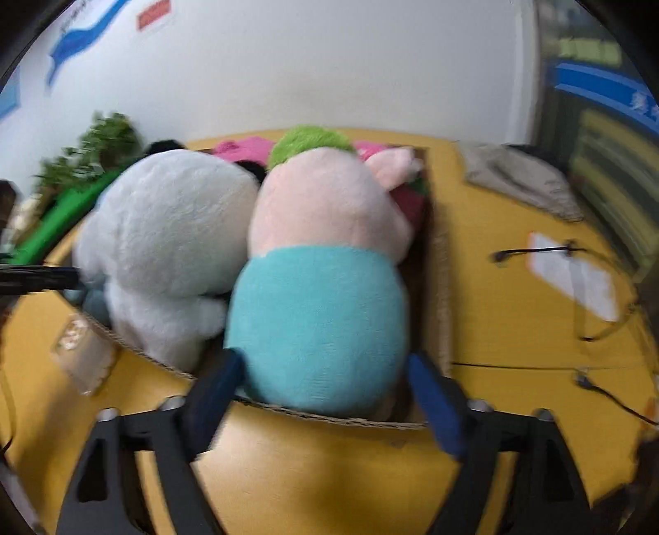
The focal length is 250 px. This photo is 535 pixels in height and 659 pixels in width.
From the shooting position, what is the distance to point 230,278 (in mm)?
171

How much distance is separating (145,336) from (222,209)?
11.2 cm

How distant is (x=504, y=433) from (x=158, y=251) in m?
0.189

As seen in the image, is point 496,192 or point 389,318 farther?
point 496,192

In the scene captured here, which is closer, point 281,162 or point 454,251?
point 281,162

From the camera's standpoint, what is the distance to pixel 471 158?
45.7cm

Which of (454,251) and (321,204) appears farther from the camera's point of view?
(454,251)

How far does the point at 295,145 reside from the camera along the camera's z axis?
14.1 cm

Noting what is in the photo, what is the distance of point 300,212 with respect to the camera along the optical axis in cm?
12.2

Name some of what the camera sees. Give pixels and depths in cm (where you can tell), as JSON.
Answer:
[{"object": "white paper", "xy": [572, 280]}, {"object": "grey cloth", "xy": [519, 172], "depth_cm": 38.8}, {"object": "box", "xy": [436, 263]}, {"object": "small packet", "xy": [82, 350]}]

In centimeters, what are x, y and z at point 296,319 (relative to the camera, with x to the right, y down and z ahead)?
(-1.2, 1.6, 10.6)

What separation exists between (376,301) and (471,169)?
0.466 m

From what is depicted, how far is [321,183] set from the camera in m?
0.123

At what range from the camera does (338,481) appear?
128mm

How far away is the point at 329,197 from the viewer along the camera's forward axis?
0.121m

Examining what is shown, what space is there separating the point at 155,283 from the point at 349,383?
13.7 centimetres

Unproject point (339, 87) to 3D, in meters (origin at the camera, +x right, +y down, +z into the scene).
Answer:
(0.043, -0.623, 0.636)

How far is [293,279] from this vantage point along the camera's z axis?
11.2 cm
